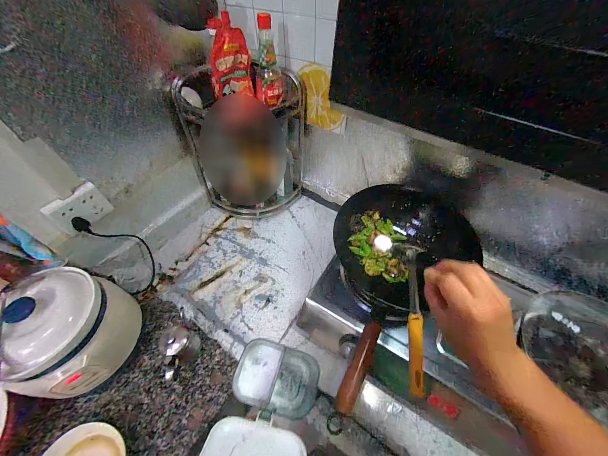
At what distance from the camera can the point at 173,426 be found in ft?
1.834

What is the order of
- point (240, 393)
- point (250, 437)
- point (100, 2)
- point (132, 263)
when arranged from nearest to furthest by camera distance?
point (250, 437), point (240, 393), point (100, 2), point (132, 263)

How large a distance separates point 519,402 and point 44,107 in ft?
2.822

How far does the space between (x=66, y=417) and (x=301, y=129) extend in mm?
900

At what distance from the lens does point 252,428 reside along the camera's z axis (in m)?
0.322

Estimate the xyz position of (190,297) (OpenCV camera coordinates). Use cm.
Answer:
(-32.8, 20.1, 74.7)

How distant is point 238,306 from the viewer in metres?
0.741

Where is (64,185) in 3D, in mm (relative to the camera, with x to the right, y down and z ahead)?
(-546, -97, 587)

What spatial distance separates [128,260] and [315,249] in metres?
0.575

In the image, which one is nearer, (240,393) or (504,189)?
(240,393)

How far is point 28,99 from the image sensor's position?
0.473 meters

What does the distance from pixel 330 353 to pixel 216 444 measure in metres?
0.380

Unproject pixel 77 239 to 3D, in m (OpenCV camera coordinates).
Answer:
(-0.554, 0.028, 0.631)

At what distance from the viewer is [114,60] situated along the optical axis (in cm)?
56.9

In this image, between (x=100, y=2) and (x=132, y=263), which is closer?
(x=100, y=2)

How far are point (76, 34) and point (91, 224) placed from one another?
0.400m

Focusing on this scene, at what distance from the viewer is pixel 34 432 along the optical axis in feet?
1.672

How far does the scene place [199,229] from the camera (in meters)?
0.897

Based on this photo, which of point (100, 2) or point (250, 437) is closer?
point (250, 437)

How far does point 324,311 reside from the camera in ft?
2.093

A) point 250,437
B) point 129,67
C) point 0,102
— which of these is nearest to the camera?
point 250,437

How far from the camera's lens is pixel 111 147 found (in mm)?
621

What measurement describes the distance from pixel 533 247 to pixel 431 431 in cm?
51.0
